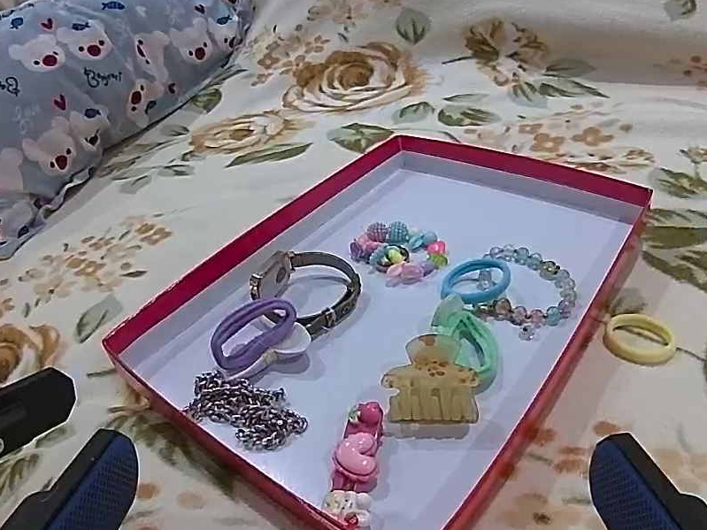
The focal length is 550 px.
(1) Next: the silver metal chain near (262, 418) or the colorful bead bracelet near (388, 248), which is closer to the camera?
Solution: the silver metal chain
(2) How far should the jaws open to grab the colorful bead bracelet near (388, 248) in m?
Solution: 0.062 m
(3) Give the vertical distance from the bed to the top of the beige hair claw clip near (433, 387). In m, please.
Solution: 0.025 m
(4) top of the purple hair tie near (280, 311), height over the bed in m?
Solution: 0.024 m
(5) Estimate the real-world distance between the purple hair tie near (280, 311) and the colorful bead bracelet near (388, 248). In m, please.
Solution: 0.085 m
